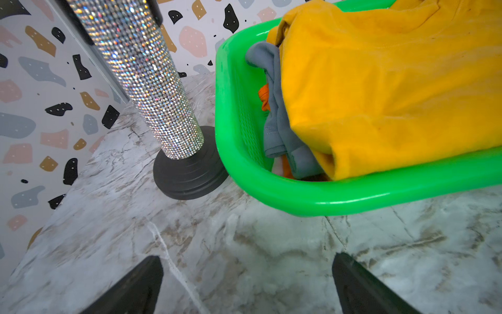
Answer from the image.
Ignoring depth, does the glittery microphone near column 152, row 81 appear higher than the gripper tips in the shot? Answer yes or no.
yes

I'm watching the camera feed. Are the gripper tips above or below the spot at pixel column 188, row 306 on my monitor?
above

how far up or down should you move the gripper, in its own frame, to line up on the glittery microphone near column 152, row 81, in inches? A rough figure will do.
up: 3

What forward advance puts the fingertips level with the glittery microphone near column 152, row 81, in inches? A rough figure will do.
2

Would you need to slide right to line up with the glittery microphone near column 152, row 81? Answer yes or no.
no

